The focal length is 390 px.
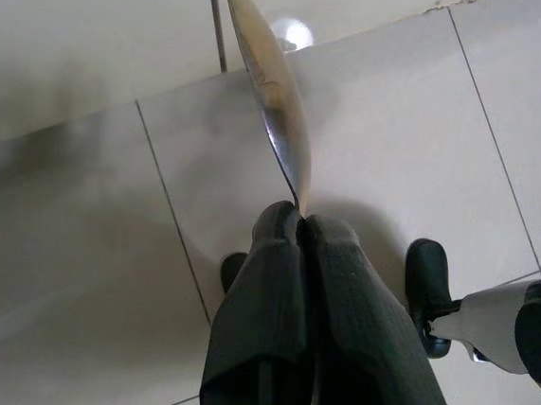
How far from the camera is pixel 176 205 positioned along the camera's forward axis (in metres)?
0.66

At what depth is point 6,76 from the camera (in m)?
0.38

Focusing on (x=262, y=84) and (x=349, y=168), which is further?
(x=349, y=168)

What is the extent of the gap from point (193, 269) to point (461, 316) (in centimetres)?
41.5

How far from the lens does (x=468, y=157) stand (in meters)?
0.69

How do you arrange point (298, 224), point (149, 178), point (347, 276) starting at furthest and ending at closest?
1. point (149, 178)
2. point (298, 224)
3. point (347, 276)

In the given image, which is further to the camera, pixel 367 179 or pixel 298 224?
pixel 367 179

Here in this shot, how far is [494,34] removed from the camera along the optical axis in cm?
69.6

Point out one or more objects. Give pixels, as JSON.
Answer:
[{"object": "spoon", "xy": [270, 80]}]

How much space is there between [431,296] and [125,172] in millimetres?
557

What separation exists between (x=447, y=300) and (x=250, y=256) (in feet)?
2.19

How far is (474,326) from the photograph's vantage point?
48.0cm

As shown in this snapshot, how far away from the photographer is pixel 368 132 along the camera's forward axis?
68.0 cm

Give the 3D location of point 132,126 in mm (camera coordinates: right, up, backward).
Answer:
(-235, 130, -645)

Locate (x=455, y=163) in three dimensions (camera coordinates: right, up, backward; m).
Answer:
(0.335, 0.071, -0.693)

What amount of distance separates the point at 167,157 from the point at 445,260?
518mm

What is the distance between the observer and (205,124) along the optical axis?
2.141 ft

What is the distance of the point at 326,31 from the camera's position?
562mm
